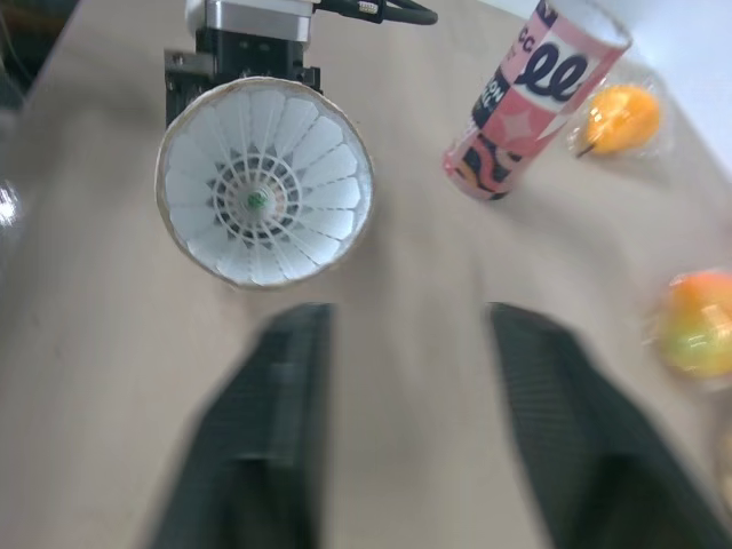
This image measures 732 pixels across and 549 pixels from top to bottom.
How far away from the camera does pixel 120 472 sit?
18.6 cm

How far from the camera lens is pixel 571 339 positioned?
8.0 cm

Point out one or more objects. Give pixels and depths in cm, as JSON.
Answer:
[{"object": "white shuttlecock", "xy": [263, 197], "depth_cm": 17.7}]

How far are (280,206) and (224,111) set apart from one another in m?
0.042

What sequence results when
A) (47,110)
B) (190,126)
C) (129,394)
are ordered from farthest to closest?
(47,110) > (129,394) > (190,126)

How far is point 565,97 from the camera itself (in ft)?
0.960

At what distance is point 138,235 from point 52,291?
2.02 inches

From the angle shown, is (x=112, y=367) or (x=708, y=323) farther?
(x=708, y=323)

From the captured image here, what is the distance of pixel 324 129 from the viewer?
167 millimetres

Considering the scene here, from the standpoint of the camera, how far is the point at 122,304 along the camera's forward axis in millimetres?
224

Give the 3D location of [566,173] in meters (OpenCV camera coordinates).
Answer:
(0.202, -0.103, 0.450)

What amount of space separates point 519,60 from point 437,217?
12.1 centimetres

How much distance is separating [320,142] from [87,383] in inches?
5.91

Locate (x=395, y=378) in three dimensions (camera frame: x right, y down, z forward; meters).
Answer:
(0.016, 0.059, 0.257)

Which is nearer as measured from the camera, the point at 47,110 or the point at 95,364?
the point at 95,364

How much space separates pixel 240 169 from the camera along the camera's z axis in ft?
0.556

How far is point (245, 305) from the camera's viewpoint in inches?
9.76

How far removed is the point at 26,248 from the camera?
222 millimetres
